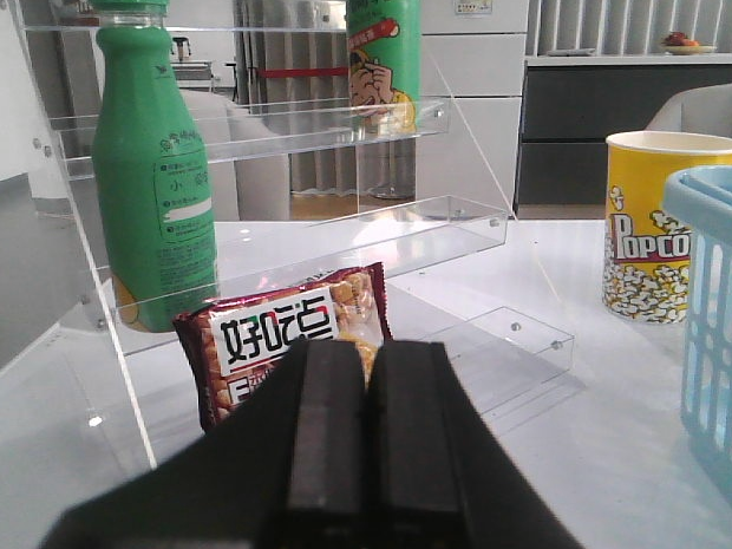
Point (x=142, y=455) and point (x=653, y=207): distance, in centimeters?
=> 48.2 cm
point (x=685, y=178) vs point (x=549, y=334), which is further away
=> Point (x=549, y=334)
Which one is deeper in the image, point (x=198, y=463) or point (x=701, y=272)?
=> Point (x=701, y=272)
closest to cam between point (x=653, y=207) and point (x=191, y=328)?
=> Point (x=191, y=328)
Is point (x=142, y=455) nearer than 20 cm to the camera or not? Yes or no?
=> No
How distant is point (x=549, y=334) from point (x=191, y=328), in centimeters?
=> 32.3 cm
